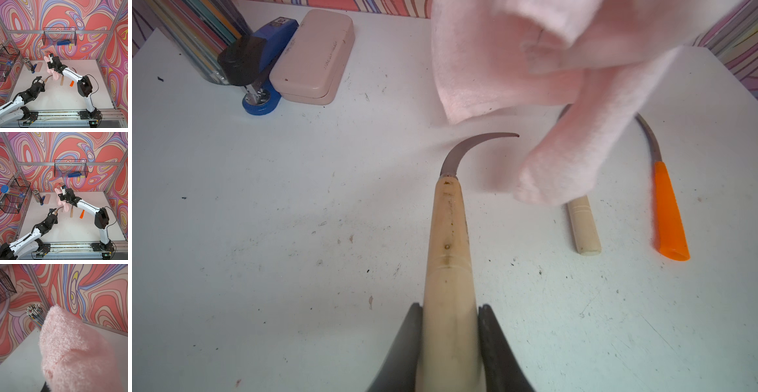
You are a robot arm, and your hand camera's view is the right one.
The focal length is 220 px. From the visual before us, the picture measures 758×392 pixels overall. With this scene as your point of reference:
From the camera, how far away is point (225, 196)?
0.765ft

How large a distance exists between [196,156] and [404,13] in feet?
1.360

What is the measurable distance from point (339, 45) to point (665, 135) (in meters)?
0.548

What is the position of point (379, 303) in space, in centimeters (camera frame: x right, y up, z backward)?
(-6.4, -10.0, -21.0)

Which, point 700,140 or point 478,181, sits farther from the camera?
point 700,140

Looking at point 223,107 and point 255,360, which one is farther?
point 223,107

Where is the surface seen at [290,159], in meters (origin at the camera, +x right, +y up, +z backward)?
(-0.186, 0.037, -0.261)

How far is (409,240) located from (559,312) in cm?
17.4

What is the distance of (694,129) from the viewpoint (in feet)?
1.307

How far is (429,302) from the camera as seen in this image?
0.090 meters

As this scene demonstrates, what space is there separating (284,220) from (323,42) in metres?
0.243

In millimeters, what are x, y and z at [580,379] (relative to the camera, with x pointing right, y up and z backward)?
(127, -165, -207)

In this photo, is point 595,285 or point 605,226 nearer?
point 595,285

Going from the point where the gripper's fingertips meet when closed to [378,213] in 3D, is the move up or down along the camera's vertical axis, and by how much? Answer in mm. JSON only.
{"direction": "up", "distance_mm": 28}

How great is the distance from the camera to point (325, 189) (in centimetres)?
25.2

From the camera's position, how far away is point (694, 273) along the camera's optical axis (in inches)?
10.63

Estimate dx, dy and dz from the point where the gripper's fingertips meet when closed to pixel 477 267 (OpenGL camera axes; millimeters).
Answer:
(34, -25, -142)

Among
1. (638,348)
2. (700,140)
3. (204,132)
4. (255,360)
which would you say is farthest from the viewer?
(700,140)

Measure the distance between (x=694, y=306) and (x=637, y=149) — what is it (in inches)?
8.43

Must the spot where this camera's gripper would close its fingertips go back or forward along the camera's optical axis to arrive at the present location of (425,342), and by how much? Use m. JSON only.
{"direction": "back", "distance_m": 0.017}

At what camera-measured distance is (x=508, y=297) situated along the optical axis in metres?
0.228

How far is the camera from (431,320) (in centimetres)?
8.3

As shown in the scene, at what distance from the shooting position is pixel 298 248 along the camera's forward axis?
221mm

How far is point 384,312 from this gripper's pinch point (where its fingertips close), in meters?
0.139

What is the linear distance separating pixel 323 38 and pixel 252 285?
1.017 ft

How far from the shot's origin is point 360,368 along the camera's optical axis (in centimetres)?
18.7

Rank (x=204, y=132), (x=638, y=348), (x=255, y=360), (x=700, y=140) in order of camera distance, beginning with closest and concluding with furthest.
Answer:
(x=255, y=360) < (x=638, y=348) < (x=204, y=132) < (x=700, y=140)
